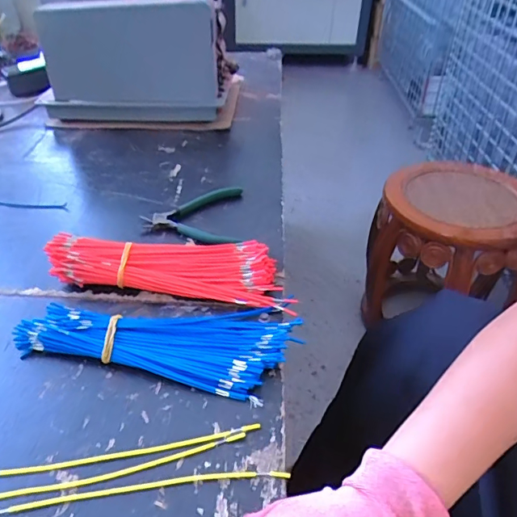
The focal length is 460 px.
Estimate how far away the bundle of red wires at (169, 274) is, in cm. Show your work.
Edges: (44, 245), (276, 279)
True size ≈ 26.0 cm
Size in pixels = √((276 - 44)² + (279 - 245)²) = 234 px
Depth = focal length · true size / size in pixels = 460 · 26.0 / 234 = 51.1 cm
